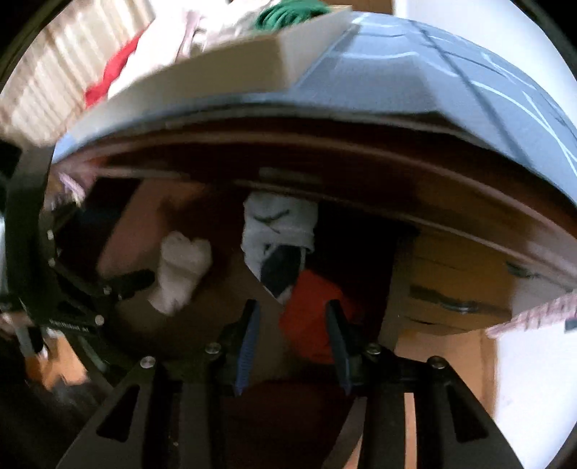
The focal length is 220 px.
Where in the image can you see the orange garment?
[310, 321]

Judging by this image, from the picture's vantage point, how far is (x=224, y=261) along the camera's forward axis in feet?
0.723

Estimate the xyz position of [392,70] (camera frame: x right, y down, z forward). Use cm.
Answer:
(5.0, -8.7, 7.4)

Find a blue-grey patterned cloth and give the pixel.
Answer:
[433, 79]

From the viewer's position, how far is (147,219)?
0.870 feet

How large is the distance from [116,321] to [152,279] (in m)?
0.139

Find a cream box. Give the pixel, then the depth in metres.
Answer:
[231, 69], 0.071 metres

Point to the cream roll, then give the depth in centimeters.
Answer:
[180,274], 19.4 centimeters

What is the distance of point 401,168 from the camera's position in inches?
2.65

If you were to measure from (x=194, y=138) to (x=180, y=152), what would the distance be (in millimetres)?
21

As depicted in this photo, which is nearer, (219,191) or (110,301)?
(110,301)

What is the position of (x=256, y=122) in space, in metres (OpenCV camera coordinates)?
(-0.014, -0.049, 0.078)

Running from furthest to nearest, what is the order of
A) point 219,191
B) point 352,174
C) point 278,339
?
point 219,191, point 278,339, point 352,174

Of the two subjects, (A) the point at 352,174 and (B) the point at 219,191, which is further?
(B) the point at 219,191

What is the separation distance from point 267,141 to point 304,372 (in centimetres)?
16.4

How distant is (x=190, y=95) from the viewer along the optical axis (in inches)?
3.47

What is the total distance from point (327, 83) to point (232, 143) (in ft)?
0.158

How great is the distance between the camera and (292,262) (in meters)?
0.188

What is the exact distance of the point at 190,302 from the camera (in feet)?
0.681

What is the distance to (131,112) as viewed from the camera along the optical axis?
0.102 metres

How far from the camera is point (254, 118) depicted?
79 mm
